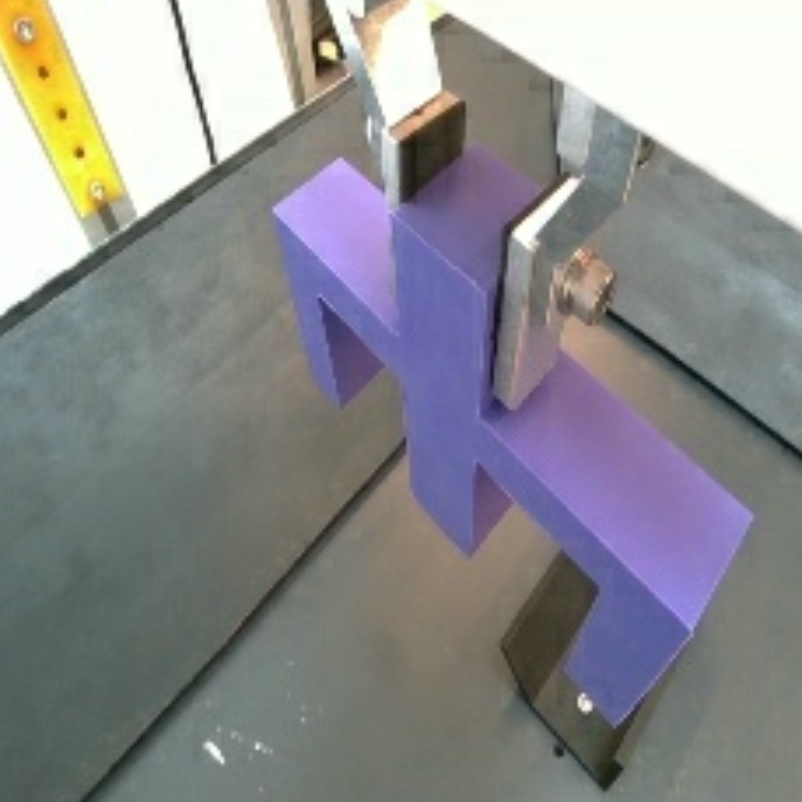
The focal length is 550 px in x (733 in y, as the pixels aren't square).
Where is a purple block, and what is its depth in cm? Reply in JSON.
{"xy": [656, 534], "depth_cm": 13.8}
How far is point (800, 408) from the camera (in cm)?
43.8
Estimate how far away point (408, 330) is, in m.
0.162
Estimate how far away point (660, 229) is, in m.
0.496
